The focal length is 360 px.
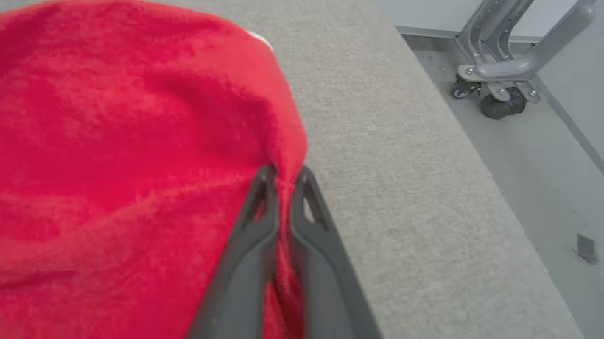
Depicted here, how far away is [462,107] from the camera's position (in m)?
0.736

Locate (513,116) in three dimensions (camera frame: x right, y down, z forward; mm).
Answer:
(435, -110, 754)

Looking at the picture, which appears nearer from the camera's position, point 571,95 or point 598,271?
point 598,271

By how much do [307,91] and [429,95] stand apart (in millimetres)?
90

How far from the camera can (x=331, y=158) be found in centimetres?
18.3

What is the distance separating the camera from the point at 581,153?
0.737 m

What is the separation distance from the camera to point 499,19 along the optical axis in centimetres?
75.7

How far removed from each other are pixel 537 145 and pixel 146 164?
792 mm

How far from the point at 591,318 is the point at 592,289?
0.052 meters

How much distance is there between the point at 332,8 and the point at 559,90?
71.6 cm

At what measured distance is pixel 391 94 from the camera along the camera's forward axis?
0.227 m

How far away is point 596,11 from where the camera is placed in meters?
0.677

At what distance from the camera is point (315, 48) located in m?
0.225

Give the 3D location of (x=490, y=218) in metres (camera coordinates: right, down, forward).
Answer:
(0.100, 0.026, 0.197)

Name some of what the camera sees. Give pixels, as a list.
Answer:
- garment (38, 188)

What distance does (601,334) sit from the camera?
53.3 cm

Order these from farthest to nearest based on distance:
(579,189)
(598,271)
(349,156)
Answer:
(579,189) → (598,271) → (349,156)

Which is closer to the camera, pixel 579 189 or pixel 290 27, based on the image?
pixel 290 27
